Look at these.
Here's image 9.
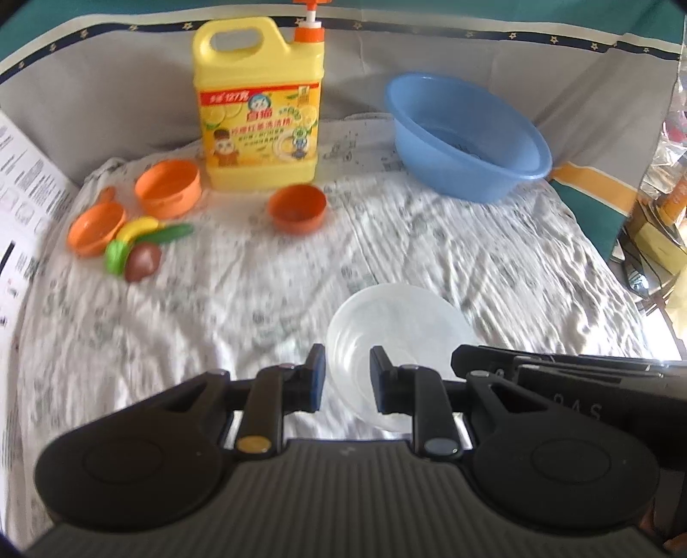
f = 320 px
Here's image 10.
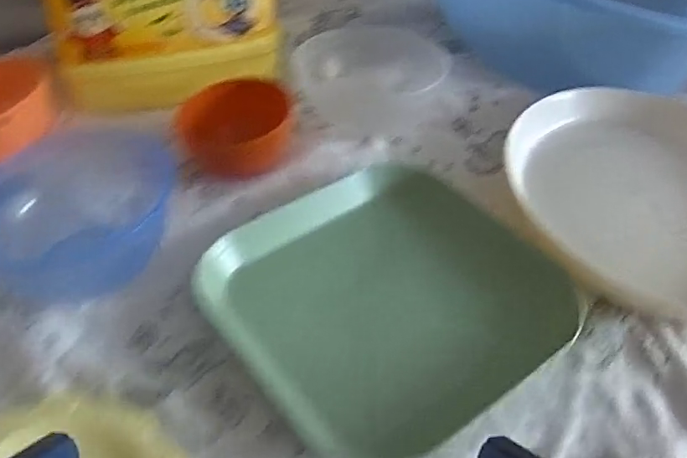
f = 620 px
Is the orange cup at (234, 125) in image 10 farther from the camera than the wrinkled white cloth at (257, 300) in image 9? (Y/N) Y
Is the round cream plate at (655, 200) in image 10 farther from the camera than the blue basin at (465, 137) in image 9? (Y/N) N
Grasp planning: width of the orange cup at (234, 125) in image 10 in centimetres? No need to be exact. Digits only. 7
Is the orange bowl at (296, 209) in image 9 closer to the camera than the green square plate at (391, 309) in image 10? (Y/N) N
